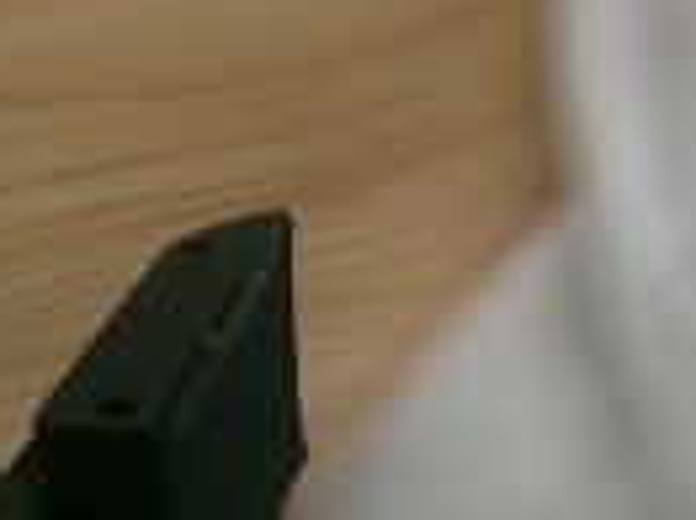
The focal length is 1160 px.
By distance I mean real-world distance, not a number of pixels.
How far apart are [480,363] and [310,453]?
21mm

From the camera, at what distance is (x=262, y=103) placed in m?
0.142

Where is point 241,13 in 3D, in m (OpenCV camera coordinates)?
(-0.013, -0.032, 0.150)

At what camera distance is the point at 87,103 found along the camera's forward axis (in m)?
0.142

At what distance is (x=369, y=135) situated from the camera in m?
0.140

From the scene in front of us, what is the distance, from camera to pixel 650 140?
0.140 metres

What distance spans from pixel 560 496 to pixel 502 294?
0.024m

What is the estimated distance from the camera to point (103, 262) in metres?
0.131

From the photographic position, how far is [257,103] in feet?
0.467

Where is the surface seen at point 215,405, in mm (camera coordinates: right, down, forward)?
(-8, 9, 76)

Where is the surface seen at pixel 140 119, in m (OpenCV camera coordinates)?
(-0.024, -0.017, 0.141)

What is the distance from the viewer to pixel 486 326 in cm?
12.7

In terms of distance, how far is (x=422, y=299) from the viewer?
129mm

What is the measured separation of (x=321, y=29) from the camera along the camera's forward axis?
5.84 inches

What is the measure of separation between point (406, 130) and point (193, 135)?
0.025 metres

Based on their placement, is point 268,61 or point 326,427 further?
point 268,61

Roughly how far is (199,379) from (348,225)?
6.0cm

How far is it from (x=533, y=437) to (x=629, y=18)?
6.2 cm
